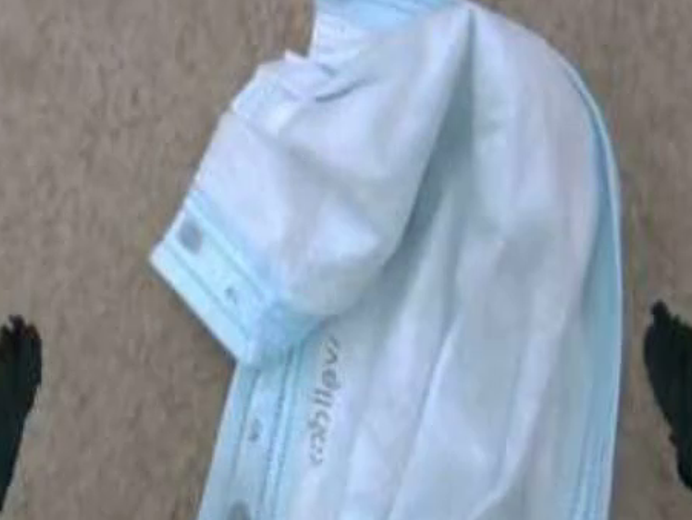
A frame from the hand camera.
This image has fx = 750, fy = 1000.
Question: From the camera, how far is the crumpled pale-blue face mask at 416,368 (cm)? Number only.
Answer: 14.8

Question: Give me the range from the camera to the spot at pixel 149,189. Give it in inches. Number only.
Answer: 7.2

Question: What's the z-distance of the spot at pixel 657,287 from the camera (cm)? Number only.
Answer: 16.0

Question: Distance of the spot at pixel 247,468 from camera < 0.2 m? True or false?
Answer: True.

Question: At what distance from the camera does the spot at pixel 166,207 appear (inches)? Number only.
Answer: 7.2

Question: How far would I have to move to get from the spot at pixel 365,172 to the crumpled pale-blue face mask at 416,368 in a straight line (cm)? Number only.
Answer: 3.1

